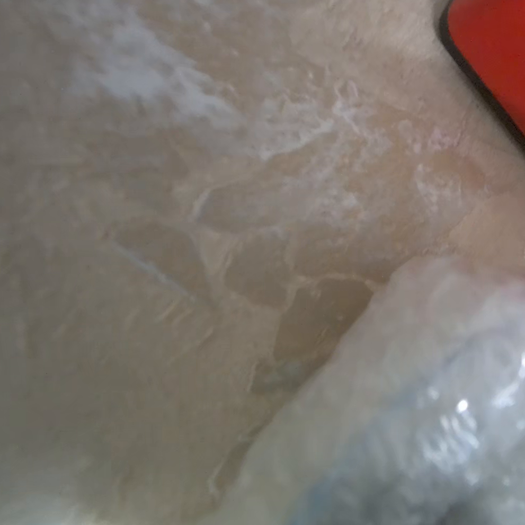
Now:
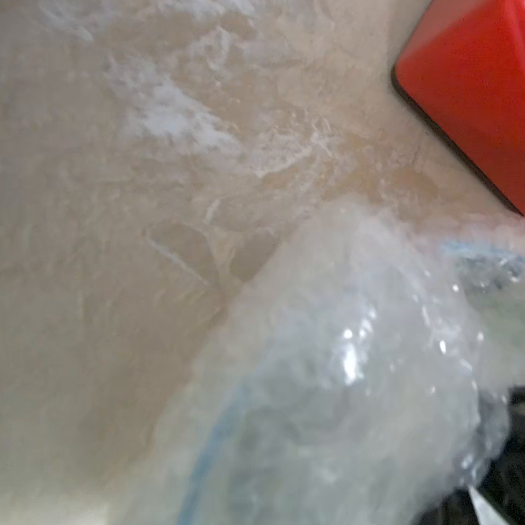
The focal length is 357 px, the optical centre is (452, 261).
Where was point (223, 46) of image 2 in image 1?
out of view
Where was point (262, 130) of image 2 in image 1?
[268, 95]
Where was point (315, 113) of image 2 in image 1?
[339, 74]
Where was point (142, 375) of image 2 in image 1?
[112, 416]
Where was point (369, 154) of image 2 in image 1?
[406, 132]
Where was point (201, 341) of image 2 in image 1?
[189, 371]
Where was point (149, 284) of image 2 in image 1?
[117, 303]
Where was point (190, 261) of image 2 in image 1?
[172, 272]
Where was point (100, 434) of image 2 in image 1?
[60, 489]
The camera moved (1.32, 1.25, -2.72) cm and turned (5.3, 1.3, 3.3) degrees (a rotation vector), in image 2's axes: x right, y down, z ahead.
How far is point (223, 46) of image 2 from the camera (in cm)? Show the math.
Match in image 1: out of view, so can't triangulate
Depth ≈ 10.1 cm
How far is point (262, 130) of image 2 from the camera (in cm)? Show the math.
Match in image 1: (268, 95)
Lens distortion: small, but non-square pixels can throw off triangulation
Depth ≈ 10.8 cm
